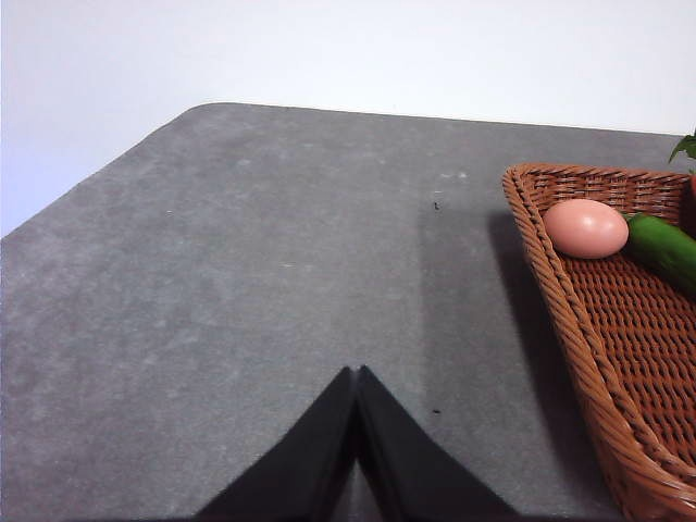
Along the camera's viewing axis, the green vegetable located at x=663, y=247 is thirty-five centimetres out.
The camera's distance to point x=622, y=424 comes out to eighteen centimetres.
From the green vegetable located at x=663, y=247 to point x=346, y=436 it is thirty-three centimetres.
In the real scene, point x=170, y=248 and point x=525, y=321 are separated by twenty-seven centimetres, point to point.
The real-world distance between point x=622, y=424 and point x=247, y=271 is approximately twenty-six centimetres.
